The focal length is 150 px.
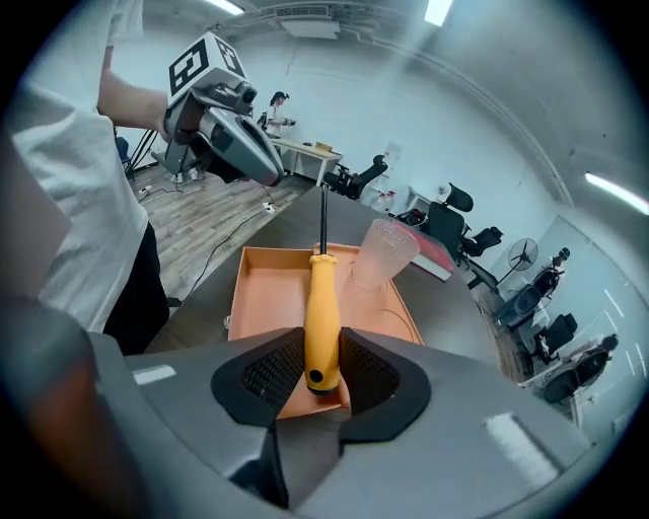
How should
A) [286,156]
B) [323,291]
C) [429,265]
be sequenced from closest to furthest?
[323,291]
[429,265]
[286,156]

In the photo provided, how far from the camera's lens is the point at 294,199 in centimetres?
228.3

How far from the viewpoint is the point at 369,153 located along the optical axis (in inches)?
93.67

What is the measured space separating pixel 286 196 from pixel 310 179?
1.10 m

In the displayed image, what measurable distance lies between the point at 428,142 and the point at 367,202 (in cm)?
153.3

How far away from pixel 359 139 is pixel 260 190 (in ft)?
6.30

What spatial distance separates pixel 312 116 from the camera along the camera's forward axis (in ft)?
7.41

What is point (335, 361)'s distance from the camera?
0.308 feet

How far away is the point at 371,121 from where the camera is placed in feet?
6.73

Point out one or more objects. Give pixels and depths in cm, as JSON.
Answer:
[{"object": "cup", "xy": [384, 255], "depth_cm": 18.9}, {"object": "screwdriver", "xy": [321, 309], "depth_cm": 10.3}]

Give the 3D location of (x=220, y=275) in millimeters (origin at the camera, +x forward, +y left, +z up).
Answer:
(251, 193, -39)

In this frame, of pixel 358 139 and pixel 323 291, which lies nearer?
pixel 323 291

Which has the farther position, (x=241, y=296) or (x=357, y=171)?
(x=357, y=171)

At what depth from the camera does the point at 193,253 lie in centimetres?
107.4

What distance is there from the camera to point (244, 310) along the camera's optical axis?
218mm

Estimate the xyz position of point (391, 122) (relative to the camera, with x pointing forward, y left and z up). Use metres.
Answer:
(1.962, -1.118, 2.202)

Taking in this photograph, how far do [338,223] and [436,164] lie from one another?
2.85 meters

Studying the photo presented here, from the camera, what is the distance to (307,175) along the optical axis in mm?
3072
